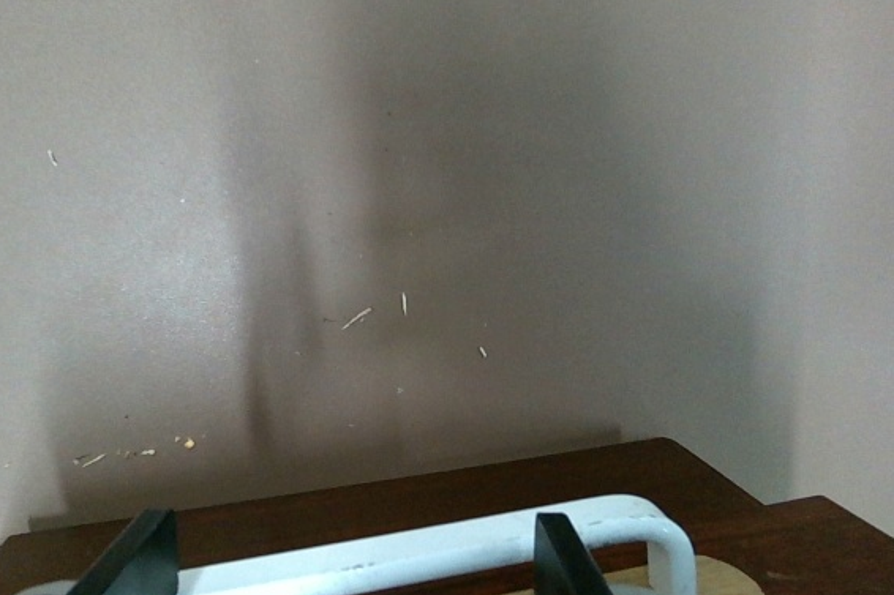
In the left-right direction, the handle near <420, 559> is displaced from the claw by 18 millimetres to the right.
